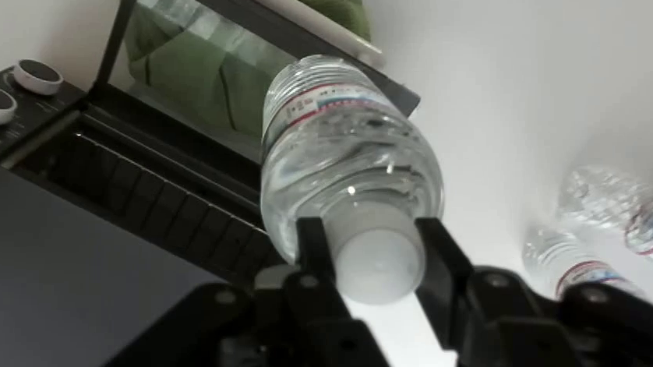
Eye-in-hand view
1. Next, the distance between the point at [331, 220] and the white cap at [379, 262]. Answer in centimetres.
The segment joining the point at [331, 220] and the white cap at [379, 262] has a length of 2.0cm.
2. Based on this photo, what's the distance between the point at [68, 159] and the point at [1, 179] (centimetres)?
Measured point to point, the point at [68, 159] and the point at [1, 179] are 13.2cm apart.
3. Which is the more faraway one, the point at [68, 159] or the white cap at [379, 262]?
In terms of distance to the camera, between the point at [68, 159] and the white cap at [379, 262] the larger belongs to the point at [68, 159].
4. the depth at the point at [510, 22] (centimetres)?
The point at [510, 22] lies at roughly 60.1cm from the camera.
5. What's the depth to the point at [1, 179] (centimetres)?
As far as I can tell, the point at [1, 179] is 40.0cm from the camera.
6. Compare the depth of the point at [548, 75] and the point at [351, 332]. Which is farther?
Ranking the point at [548, 75] and the point at [351, 332] by depth, the farther comes out as the point at [548, 75].
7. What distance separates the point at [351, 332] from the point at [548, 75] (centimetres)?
The distance from the point at [351, 332] to the point at [548, 75] is 58.1cm.
